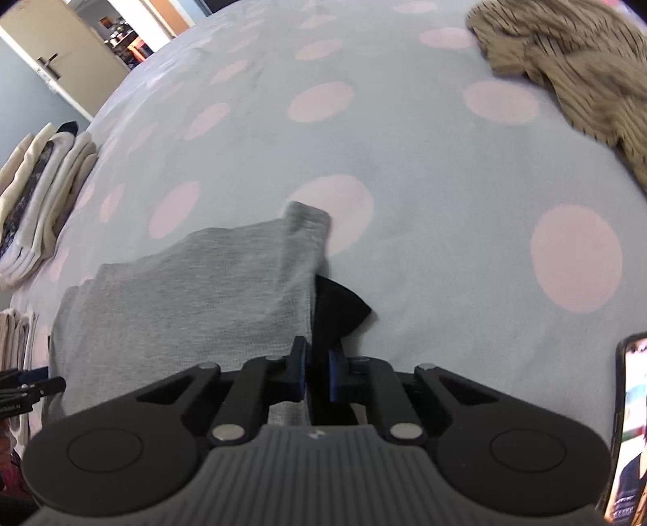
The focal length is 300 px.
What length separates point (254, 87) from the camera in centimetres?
31.9

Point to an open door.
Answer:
(53, 61)

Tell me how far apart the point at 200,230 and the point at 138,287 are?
0.085m

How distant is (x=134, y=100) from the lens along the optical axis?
0.637 metres

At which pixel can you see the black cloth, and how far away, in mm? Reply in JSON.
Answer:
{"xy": [340, 310], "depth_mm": 143}

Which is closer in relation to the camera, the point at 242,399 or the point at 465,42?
the point at 242,399

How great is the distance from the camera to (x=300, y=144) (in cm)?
23.1

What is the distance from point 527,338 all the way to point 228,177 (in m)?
0.253

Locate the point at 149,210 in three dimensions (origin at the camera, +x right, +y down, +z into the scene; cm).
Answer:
(-18.6, -6.9, 29.1)

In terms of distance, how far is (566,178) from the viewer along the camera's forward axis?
0.433 feet

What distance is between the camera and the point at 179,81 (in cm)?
49.3

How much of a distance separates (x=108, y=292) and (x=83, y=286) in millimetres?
87

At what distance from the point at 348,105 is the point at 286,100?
8.1 cm

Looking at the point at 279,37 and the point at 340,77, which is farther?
the point at 279,37

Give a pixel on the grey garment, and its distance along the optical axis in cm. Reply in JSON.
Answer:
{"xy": [182, 308], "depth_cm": 20.9}

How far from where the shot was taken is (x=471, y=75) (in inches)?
7.67

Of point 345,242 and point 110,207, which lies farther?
point 110,207

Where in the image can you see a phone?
(631, 425)

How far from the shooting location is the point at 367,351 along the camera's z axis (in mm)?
145

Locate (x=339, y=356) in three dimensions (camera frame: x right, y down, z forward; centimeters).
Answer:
(0.8, 3.1, 10.9)

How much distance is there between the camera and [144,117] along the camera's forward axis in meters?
0.478
